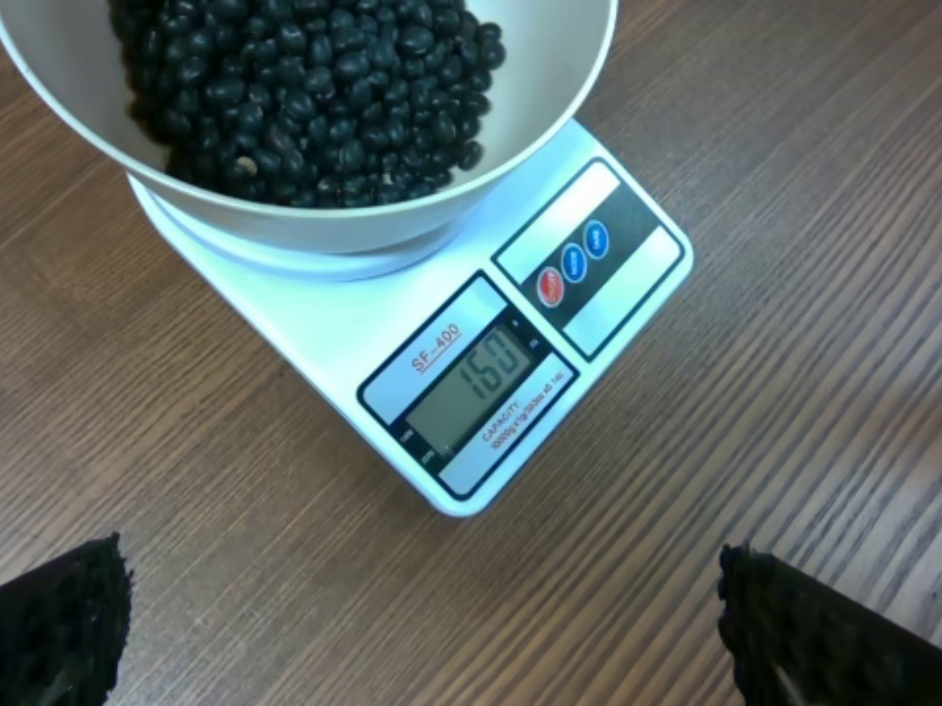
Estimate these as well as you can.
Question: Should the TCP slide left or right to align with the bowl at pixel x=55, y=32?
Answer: left

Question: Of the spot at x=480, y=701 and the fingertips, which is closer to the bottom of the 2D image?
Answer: the spot at x=480, y=701

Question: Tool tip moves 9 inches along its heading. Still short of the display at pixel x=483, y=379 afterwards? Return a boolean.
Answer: false

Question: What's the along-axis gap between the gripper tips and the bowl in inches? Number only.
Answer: 5.1

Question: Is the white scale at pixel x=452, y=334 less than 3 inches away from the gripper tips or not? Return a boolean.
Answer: false

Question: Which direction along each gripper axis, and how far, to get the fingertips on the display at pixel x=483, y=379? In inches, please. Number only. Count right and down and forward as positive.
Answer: (+0.7, +1.6, +5.4)

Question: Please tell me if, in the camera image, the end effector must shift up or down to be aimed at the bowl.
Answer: up

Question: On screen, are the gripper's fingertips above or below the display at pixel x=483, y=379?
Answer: below

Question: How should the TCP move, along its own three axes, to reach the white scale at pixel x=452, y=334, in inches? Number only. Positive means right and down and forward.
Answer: (+0.2, +1.0, +5.7)

